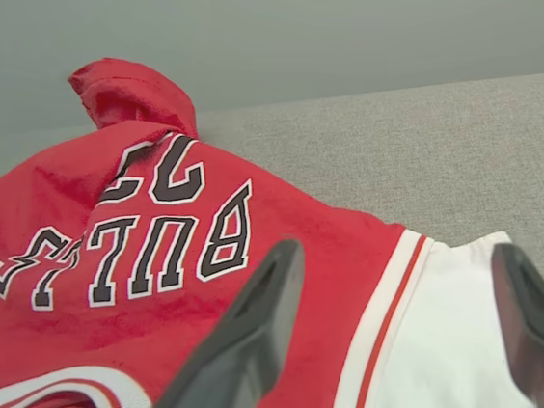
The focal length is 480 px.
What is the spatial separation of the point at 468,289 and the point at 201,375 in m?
0.188

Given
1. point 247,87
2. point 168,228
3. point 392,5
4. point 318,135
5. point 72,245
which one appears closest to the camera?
point 168,228

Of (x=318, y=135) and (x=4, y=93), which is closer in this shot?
(x=318, y=135)

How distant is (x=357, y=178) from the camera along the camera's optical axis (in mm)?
325

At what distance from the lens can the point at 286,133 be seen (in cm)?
40.2

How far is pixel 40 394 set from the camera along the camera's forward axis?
0.214 m

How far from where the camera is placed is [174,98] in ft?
1.289

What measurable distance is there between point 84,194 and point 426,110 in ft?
0.880

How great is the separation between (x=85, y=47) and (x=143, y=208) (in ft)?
1.548

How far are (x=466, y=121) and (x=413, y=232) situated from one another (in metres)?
0.154

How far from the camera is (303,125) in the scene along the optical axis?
0.411 meters

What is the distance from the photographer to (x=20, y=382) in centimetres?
22.9

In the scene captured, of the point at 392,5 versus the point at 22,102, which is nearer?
the point at 392,5

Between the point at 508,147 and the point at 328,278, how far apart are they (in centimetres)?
17.9

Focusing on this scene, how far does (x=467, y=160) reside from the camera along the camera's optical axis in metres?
0.316

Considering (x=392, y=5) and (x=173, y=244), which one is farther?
(x=392, y=5)

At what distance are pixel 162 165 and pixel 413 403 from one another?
8.77 inches

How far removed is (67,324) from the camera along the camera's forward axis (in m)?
0.266

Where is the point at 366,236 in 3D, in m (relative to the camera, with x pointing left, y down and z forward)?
(-0.052, 0.019, 0.258)

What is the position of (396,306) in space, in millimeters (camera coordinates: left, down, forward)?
(-61, 51, 225)

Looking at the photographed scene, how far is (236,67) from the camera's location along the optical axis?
26.01 inches

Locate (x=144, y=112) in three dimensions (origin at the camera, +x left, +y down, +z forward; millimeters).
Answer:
(93, -69, 387)

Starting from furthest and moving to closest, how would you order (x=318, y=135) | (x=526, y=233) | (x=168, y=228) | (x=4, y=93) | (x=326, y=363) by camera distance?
(x=4, y=93)
(x=318, y=135)
(x=168, y=228)
(x=526, y=233)
(x=326, y=363)
